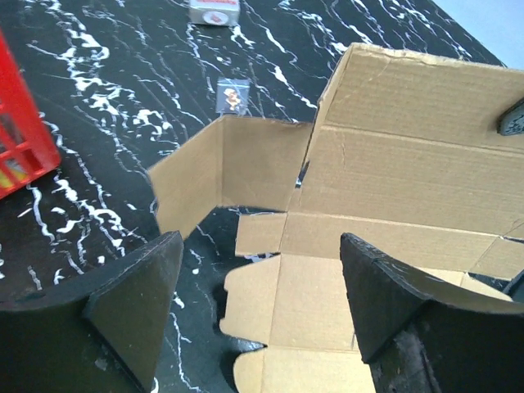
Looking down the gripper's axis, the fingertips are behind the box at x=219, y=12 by 40.1 cm.
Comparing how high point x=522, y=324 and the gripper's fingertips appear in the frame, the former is lower.
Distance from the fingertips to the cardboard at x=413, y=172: 11.0 cm.
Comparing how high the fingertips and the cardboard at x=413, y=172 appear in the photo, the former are lower.
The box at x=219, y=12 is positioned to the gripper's left.
